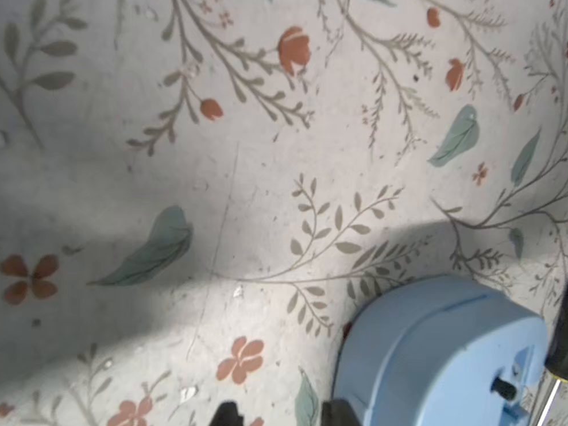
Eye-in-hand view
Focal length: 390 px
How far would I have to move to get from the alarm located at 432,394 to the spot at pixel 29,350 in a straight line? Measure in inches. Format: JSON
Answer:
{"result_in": 4.5}
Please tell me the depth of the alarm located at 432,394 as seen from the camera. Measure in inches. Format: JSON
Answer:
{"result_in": 4.9}
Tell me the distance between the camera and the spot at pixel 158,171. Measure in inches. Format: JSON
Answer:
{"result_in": 3.9}
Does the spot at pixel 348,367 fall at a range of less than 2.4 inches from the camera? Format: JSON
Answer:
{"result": false}
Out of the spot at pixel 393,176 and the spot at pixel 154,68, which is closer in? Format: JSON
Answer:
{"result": "spot at pixel 154,68"}
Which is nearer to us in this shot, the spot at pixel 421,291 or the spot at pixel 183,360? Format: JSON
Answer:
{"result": "spot at pixel 183,360"}
